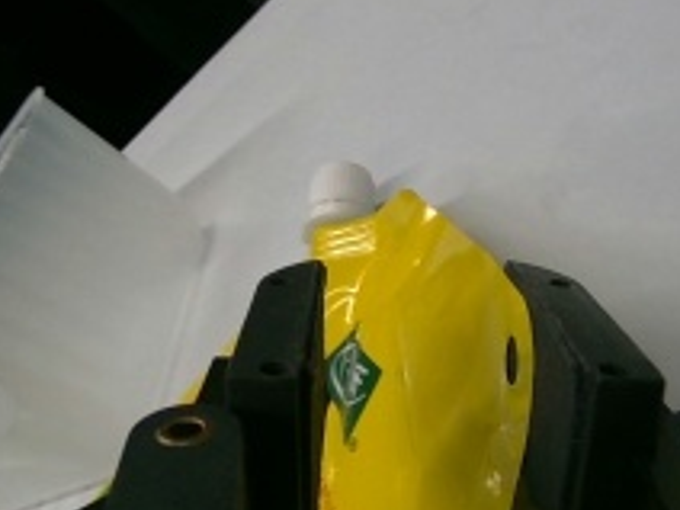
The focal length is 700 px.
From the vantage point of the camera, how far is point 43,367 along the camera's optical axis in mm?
236

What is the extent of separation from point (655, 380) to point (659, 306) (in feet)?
0.202

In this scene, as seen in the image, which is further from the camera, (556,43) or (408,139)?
(408,139)

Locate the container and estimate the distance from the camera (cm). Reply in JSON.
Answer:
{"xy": [40, 267], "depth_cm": 24.8}

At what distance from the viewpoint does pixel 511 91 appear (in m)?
0.197

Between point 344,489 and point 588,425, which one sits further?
point 344,489

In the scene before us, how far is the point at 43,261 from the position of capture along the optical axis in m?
0.249

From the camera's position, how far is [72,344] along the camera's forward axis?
24.7 centimetres

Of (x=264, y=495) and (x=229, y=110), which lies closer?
(x=264, y=495)

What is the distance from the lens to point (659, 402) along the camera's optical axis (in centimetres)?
7.3

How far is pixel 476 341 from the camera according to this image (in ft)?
0.342

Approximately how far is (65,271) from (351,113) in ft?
0.397

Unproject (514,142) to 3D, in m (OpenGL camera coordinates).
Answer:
(0.046, 0.029, -0.185)

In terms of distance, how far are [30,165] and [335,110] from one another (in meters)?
0.117

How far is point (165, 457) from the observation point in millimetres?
67

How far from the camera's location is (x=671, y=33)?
0.160m

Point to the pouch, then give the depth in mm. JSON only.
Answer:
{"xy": [412, 392], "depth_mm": 102}

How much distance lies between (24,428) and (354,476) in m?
0.163

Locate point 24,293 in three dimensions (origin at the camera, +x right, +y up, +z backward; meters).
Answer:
(-0.108, -0.013, -0.239)
